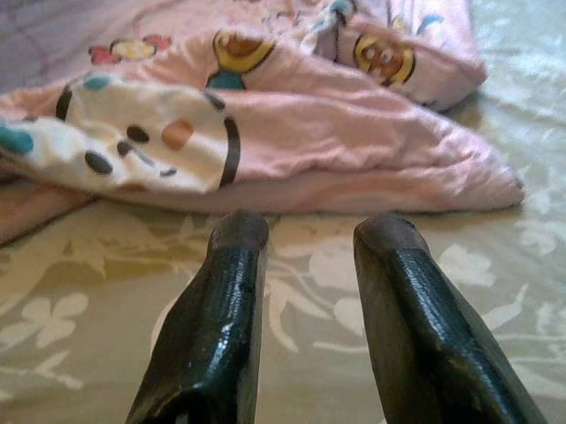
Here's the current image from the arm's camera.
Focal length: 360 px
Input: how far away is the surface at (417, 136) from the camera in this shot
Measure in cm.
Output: I'd say 32.8 cm.
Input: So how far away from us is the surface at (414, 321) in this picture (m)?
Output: About 0.060 m.
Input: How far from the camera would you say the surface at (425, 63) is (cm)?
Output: It's roughly 40.7 cm from the lens.
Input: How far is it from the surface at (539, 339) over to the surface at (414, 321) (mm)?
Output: I'd say 264 mm.
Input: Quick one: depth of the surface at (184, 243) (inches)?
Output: 12.4 in or so.
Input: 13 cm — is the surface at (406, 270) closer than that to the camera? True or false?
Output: True.
